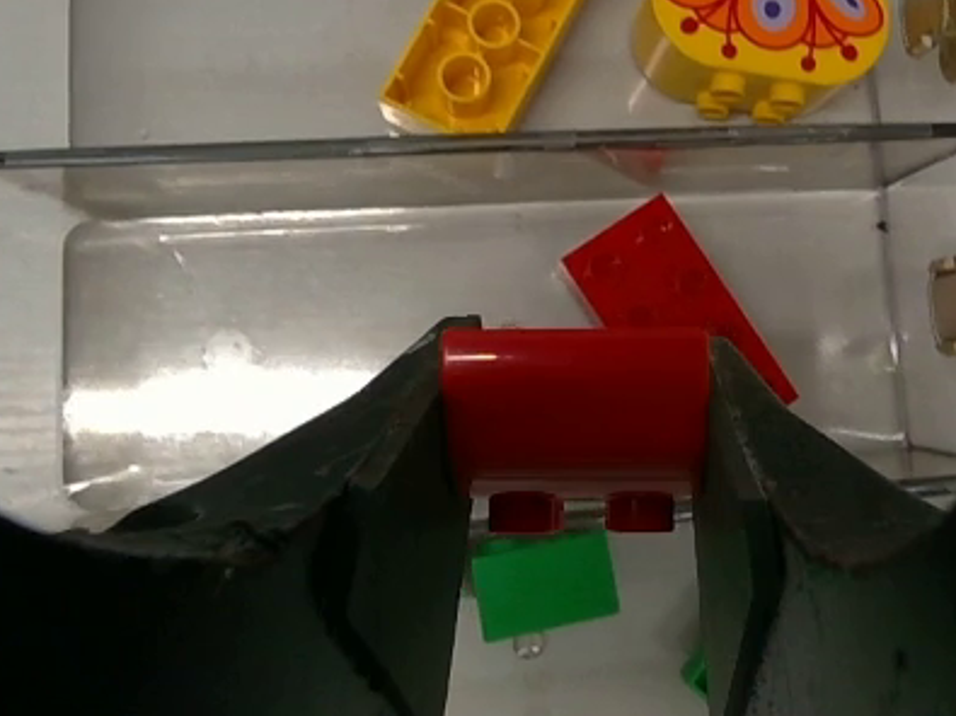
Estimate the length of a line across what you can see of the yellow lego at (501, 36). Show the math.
Physical size ≈ 3.2 cm
Endpoints: (436, 0), (548, 63)
Apparent size = √((548 − 436)² + (63 − 0)²) = 129 px
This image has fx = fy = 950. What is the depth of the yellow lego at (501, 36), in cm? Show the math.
Distance from the camera = focal length × physical size / apparent size = 950 × 3.2 / 129 = 23.6 cm
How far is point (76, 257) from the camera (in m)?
0.239
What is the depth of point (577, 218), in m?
0.261
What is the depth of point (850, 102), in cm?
27.8
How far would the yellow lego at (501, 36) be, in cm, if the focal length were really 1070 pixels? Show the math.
Distance from the camera = focal length × physical size / apparent size = 1070 × 3.2 / 129 = 26.5 cm
